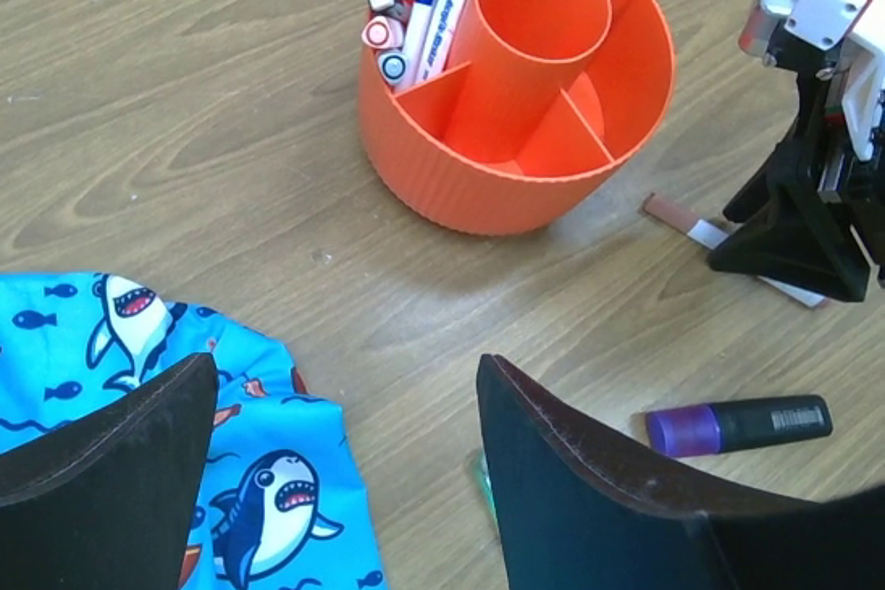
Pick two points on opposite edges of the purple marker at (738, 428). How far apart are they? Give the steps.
Actual size ≈ 2.5 cm
Edge pixels: (735, 401), (741, 448)
Apparent size = √((741 - 735)² + (448 - 401)²) = 47 px
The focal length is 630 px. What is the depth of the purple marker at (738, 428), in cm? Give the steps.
Distance from the camera = focal length × actual size / apparent size = 630 × 2.5 / 47 = 33.5 cm
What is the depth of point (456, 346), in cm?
35.0
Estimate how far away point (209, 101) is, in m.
0.374
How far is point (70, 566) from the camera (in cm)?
7.9
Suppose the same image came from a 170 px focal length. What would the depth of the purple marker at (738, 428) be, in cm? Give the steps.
Distance from the camera = focal length × actual size / apparent size = 170 × 2.5 / 47 = 9.0 cm
